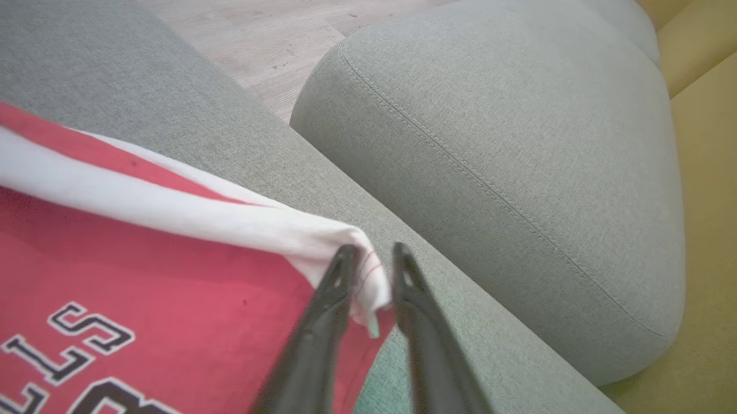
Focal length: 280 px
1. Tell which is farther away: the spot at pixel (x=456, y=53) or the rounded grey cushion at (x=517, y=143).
spot at pixel (x=456, y=53)
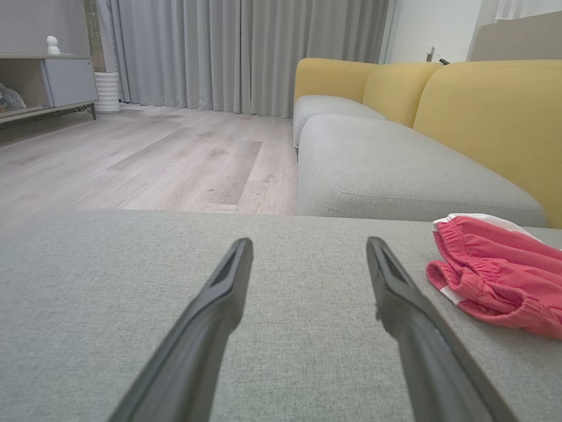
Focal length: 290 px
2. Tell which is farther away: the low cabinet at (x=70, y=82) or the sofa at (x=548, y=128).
low cabinet
